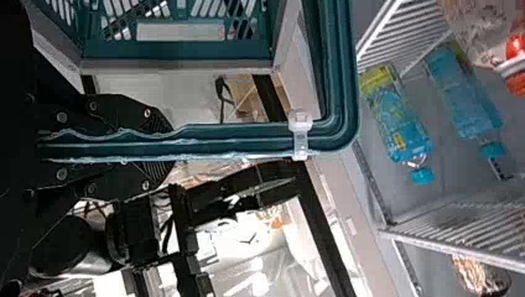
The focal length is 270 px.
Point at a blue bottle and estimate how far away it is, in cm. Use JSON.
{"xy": [405, 137], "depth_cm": 41.5}
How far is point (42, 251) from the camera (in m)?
0.325
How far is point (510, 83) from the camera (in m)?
0.229
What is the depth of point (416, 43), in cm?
41.7
